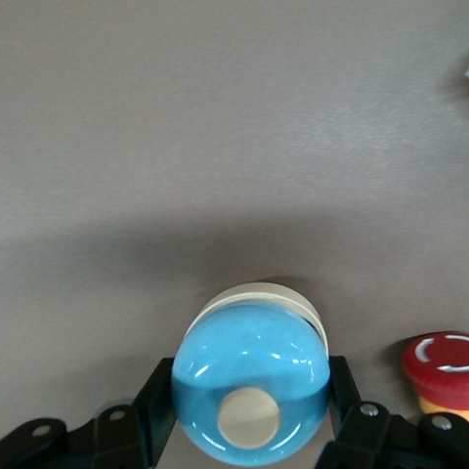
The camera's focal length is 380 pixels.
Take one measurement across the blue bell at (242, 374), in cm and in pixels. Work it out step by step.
Real size ≈ 5.3 cm
Endpoints: (172, 374), (328, 374)
Size in the image = 328 - 172 = 156 px
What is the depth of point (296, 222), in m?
0.159
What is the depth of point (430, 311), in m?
0.162
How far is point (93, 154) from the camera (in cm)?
15.8
